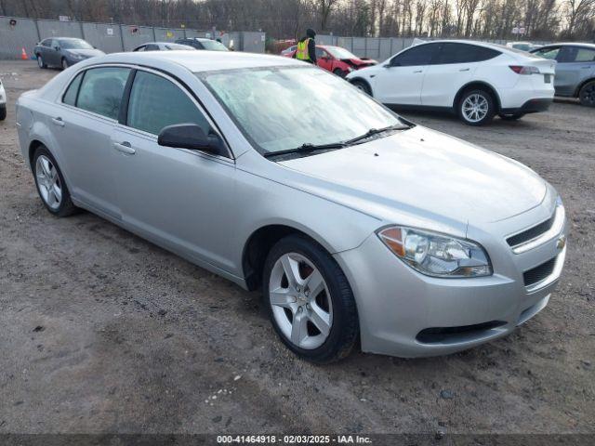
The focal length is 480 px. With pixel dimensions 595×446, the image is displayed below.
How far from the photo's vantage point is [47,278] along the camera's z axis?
3748 millimetres

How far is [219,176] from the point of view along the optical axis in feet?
9.75

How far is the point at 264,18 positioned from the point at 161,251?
5923 centimetres

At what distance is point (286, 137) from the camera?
121 inches

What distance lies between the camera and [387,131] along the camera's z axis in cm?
360

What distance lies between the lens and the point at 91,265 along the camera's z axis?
3.96 metres

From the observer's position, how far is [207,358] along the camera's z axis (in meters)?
2.81

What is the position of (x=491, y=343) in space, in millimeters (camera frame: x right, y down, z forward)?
(1185, 736, 2928)

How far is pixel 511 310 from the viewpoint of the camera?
2410 mm

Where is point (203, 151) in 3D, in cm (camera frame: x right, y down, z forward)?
(-60, -45, 306)

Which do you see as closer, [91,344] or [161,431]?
[161,431]

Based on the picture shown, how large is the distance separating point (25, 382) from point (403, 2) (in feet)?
226

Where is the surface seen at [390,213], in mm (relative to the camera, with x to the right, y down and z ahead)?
(459, -48, 2350)

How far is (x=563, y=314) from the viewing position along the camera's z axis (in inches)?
127

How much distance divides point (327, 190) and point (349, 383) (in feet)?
3.46

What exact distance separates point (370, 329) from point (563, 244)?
130cm

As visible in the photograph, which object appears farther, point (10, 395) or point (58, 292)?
point (58, 292)

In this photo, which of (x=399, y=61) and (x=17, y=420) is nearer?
(x=17, y=420)

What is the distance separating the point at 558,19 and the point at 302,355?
6247 cm

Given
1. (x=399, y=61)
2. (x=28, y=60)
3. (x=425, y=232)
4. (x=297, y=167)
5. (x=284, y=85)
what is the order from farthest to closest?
(x=28, y=60) → (x=399, y=61) → (x=284, y=85) → (x=297, y=167) → (x=425, y=232)

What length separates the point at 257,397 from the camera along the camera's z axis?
251cm

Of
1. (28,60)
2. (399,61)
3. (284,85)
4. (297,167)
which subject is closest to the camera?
(297,167)

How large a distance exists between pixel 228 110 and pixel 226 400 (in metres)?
1.74
